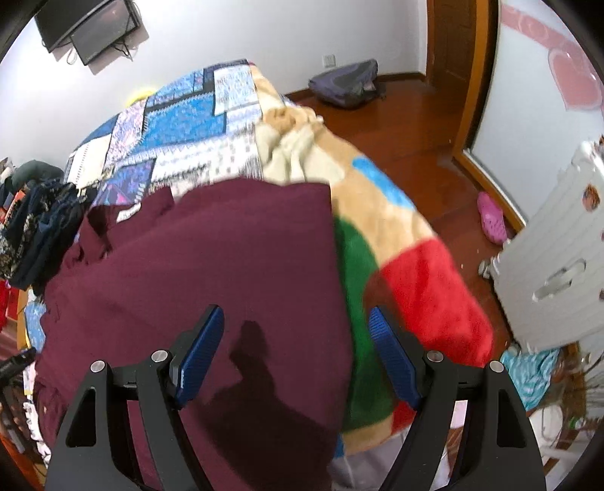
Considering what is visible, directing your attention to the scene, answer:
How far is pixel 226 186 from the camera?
0.764 feet

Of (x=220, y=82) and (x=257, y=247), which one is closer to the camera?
(x=257, y=247)

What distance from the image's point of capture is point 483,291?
0.645 m

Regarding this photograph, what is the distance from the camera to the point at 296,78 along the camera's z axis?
1.303 metres

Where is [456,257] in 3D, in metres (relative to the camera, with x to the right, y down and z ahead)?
(0.572, 0.042, 0.726)

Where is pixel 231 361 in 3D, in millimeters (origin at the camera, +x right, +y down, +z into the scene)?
(-37, 62, 111)

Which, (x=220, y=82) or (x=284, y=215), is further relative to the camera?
(x=220, y=82)

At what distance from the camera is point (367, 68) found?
1108 mm

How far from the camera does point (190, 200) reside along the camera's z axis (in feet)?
0.787

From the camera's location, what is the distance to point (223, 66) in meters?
0.584

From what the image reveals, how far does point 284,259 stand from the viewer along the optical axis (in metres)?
0.148

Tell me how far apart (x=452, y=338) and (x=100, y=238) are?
0.452 m

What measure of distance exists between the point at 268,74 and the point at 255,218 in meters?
1.530

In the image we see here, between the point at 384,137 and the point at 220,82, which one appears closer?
the point at 220,82

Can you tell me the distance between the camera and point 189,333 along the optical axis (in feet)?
0.266

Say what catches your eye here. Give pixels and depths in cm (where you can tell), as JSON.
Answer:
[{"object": "pink shoe", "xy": [491, 219], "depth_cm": 70.7}, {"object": "colourful blanket", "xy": [397, 272], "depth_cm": 17.5}, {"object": "white suitcase", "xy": [556, 264]}]

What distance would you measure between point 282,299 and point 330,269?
0.036 meters

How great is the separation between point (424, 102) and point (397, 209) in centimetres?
160.0
